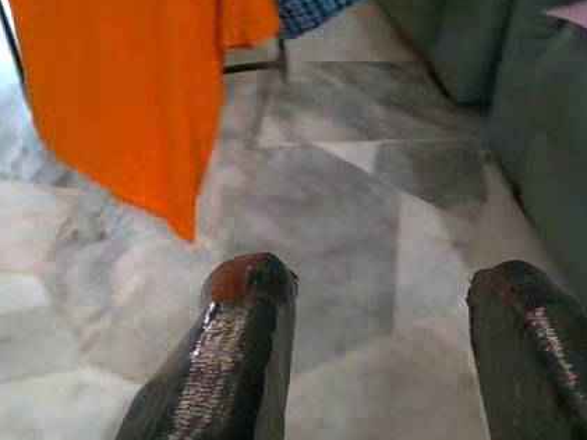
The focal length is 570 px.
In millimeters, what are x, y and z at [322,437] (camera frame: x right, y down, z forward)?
(44, 324, 811)

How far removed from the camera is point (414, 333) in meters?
0.91

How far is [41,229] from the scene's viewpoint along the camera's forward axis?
1047 millimetres

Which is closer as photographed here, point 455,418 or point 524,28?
point 455,418

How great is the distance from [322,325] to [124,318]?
326mm

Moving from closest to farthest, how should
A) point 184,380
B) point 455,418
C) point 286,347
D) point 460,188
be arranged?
point 184,380, point 286,347, point 455,418, point 460,188

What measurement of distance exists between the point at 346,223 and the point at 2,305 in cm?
61.0

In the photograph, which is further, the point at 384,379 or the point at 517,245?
the point at 517,245

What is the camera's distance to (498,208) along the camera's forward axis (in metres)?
1.10

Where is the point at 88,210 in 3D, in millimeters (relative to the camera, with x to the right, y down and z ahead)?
(-384, -15, 1078)

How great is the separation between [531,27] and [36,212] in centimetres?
94.9

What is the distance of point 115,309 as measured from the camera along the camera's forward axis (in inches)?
37.00

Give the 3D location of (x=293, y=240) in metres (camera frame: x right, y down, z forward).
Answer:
(0.001, 0.039, 1.036)

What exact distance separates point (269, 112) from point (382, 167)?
0.29 metres

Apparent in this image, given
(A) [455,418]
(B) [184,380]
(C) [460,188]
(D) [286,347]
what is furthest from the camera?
(C) [460,188]

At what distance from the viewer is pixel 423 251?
3.356 feet

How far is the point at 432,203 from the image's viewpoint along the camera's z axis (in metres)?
1.10

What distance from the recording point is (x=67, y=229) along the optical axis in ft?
3.44

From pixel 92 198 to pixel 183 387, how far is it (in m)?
1.10

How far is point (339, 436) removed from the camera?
812 mm

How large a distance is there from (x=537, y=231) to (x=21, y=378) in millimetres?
934

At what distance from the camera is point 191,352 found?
0.07m

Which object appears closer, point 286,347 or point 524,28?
point 286,347
